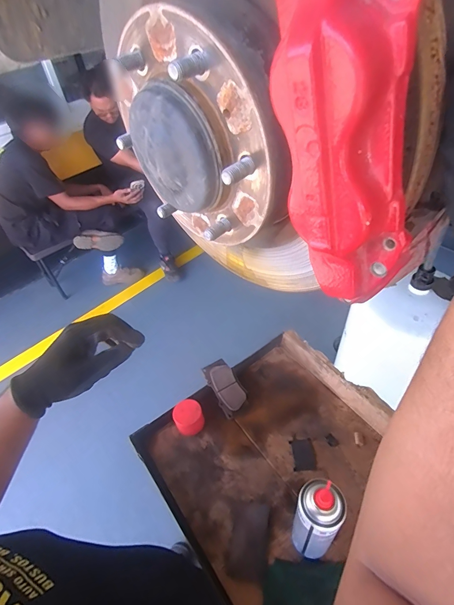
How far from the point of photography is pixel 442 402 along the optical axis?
208 mm

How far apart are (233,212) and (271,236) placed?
66 millimetres

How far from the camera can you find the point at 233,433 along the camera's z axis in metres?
0.768

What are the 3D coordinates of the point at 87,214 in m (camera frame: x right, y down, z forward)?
(-0.880, -0.552, 2.147)

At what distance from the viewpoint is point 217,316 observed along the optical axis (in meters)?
2.099

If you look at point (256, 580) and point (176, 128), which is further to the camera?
point (256, 580)

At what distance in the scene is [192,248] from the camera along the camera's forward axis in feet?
8.787

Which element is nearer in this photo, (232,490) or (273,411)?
(232,490)

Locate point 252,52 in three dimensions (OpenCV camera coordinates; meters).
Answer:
(0.015, -0.153, 0.208)

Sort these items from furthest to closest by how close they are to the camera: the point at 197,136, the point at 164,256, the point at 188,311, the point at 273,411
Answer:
the point at 164,256 > the point at 188,311 > the point at 273,411 > the point at 197,136

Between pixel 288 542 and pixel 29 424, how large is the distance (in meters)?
0.488

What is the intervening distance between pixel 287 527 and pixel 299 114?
69.4 cm

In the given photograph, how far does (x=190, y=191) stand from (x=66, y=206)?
6.695 ft

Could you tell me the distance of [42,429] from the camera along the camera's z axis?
5.601 feet

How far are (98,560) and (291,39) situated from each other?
79.4 centimetres

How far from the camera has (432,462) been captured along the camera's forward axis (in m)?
0.214

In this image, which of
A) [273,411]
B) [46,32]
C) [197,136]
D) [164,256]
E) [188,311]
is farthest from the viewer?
[164,256]

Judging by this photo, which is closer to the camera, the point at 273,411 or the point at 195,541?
the point at 195,541

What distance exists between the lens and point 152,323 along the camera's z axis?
222.7cm

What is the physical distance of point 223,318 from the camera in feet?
6.838

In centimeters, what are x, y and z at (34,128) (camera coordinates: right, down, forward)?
(-111.9, -100.9, 198.1)

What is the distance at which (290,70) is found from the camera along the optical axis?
0.156 m

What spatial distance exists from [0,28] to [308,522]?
35.43 inches
